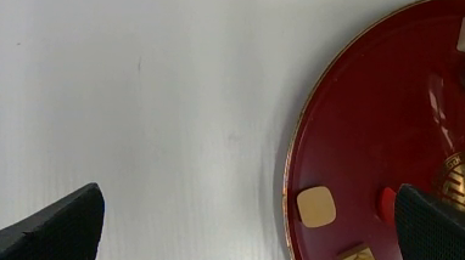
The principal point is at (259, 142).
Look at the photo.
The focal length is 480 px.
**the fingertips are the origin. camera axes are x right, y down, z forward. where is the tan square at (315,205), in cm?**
(4.3, 2.7, 18.8)

